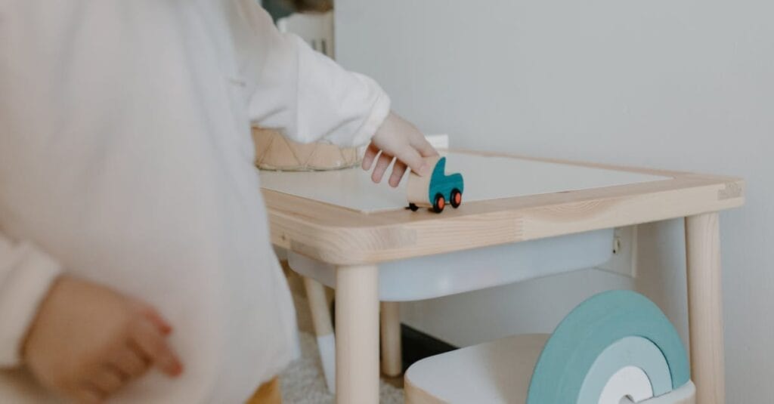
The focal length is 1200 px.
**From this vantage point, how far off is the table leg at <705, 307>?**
1.52 m

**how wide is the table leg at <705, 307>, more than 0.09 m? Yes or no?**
no

